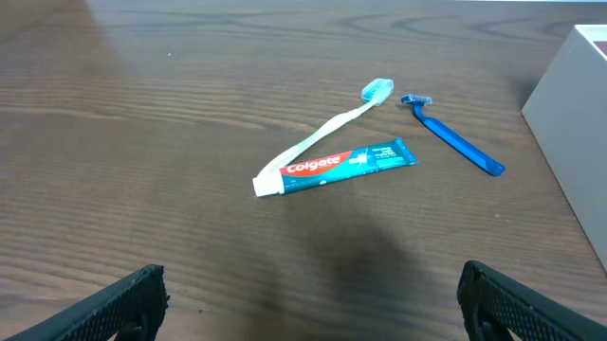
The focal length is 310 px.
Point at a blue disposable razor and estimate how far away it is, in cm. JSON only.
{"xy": [418, 100], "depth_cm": 32.4}
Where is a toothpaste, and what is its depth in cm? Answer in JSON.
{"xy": [382, 156], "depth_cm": 27.5}
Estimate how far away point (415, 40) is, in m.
0.431
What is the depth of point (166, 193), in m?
0.272
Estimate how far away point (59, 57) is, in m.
0.437
